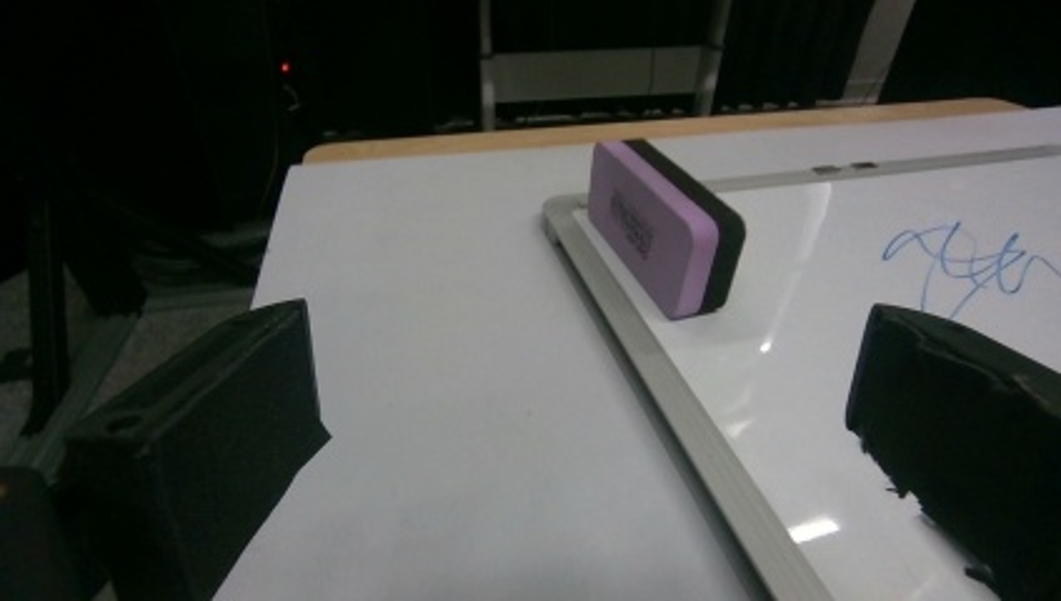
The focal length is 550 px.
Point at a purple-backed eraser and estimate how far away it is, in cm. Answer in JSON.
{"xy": [664, 226], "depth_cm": 25.0}
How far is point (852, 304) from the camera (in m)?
0.272
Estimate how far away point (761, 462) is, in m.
0.198
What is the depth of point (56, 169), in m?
1.025
